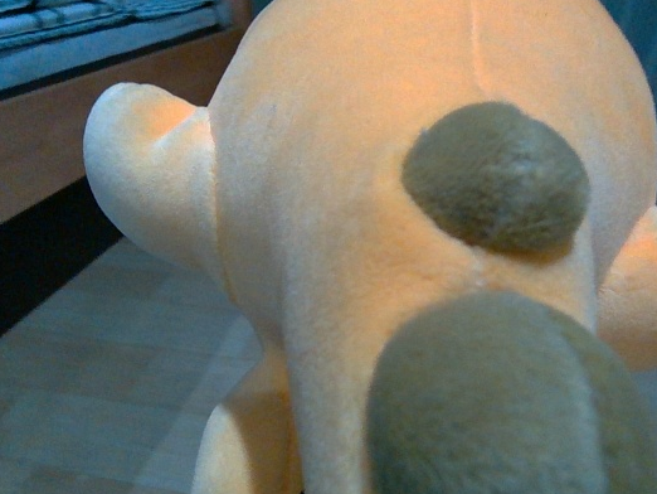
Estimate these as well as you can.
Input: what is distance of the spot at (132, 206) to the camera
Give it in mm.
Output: About 121 mm from the camera.
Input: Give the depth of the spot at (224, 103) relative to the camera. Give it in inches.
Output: About 4.4 in.
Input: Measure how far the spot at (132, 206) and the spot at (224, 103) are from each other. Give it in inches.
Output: Just about 1.3 in.
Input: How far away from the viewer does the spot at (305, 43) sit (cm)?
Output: Depth: 9.7 cm.
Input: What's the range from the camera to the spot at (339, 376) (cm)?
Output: 6.2 cm, roughly.
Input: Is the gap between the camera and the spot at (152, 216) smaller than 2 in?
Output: Nope
